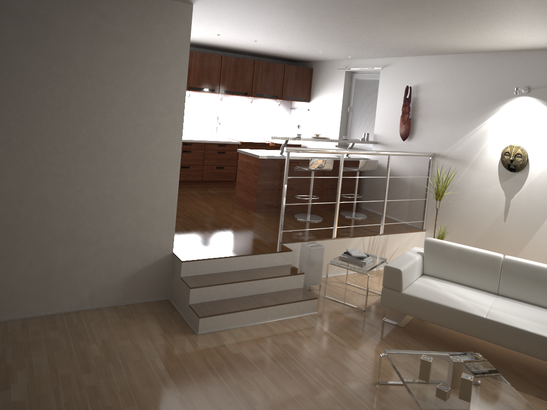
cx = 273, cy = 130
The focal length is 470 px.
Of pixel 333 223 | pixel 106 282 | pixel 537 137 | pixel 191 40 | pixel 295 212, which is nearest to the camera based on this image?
pixel 106 282

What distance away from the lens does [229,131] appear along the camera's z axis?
340 inches

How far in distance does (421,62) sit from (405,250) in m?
2.57

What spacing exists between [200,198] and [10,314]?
3.34 m

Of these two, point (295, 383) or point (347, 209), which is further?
point (347, 209)

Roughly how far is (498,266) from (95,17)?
423cm

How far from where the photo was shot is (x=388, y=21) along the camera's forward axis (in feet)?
14.0

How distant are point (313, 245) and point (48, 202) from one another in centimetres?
265

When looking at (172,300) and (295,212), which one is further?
(295,212)

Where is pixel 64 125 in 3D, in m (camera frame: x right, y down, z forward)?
(-1.73, -0.04, 3.89)

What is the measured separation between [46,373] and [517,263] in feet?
13.0

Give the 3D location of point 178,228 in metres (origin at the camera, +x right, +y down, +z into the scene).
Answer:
(-1.07, 1.11, 5.28)

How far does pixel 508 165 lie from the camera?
5.26 meters

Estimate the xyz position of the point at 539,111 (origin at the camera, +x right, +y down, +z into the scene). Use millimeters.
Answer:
(2868, -198, 5038)

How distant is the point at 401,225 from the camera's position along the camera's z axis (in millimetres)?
6454

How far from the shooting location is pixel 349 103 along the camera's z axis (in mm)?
7992

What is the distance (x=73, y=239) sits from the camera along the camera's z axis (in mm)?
4007

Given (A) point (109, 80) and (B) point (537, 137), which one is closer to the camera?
(A) point (109, 80)

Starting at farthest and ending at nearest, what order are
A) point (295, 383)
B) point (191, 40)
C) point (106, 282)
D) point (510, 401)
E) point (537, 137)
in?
point (191, 40), point (537, 137), point (106, 282), point (295, 383), point (510, 401)

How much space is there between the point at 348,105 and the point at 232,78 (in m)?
2.02

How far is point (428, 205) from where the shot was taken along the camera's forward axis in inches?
246

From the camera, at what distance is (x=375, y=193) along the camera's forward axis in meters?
7.12

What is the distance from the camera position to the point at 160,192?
4.36 metres
